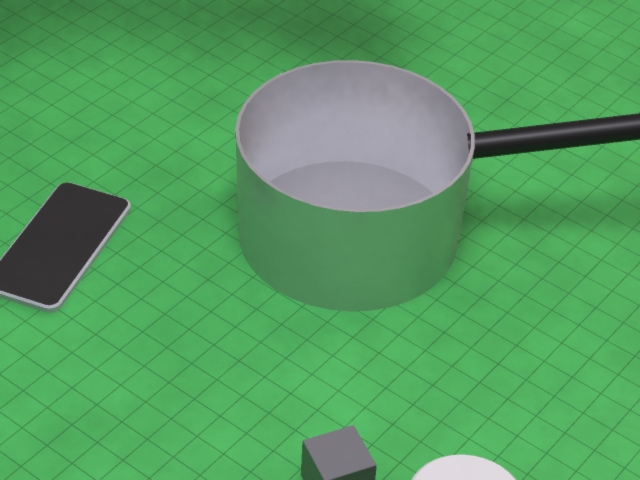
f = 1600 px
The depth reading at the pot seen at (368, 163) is 1.48 m.
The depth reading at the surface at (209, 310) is 1.34 m.
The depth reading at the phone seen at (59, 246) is 1.38 m.
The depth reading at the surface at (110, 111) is 1.53 m.
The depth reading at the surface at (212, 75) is 1.58 m.
